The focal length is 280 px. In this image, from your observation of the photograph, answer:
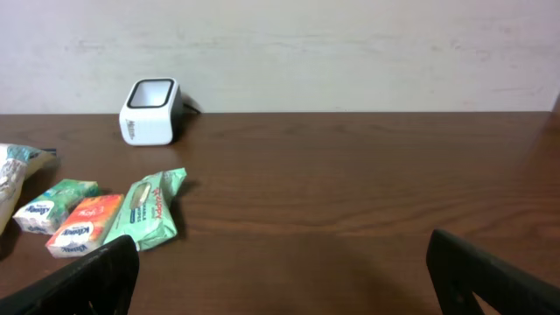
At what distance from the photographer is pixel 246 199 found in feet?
1.220

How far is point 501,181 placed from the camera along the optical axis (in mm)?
390

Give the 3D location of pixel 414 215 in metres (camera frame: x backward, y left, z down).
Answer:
(-0.339, -0.164, 0.071)

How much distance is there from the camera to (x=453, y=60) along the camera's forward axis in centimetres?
55.7

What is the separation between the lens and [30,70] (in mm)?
584

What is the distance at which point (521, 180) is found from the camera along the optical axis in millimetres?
391

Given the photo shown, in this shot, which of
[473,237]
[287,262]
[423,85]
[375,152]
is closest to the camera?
[287,262]

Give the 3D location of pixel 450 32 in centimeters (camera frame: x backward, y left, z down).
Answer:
(-53.0, -32.6, -23.3)

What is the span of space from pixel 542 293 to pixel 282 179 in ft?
1.144

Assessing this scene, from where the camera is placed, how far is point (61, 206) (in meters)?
0.319

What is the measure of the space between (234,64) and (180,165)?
0.243m

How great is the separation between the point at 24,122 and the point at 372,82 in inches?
29.19

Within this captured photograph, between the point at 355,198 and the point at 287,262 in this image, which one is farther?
the point at 355,198

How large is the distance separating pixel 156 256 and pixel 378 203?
10.51 inches

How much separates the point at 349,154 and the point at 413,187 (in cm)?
11.2

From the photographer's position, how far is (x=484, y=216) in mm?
335

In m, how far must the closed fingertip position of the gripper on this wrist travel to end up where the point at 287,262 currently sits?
0.205

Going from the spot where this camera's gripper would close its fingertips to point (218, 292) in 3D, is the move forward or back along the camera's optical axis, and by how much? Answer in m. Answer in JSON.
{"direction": "forward", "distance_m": 0.165}

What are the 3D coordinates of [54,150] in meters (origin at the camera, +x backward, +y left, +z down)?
(-0.492, 0.390, -0.011)

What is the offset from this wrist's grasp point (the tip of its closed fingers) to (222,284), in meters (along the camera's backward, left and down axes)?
(-0.172, 0.052, 0.087)

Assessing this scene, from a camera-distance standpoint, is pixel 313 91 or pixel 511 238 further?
pixel 313 91

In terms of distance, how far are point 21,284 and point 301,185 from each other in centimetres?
31.6

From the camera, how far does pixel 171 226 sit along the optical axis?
293 mm

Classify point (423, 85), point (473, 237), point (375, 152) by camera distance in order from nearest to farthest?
point (473, 237)
point (375, 152)
point (423, 85)

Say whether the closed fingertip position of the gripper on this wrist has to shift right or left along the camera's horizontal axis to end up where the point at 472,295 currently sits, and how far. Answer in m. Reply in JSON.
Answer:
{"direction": "right", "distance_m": 0.055}

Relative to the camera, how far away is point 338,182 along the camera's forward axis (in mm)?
399

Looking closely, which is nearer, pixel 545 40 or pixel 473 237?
pixel 473 237
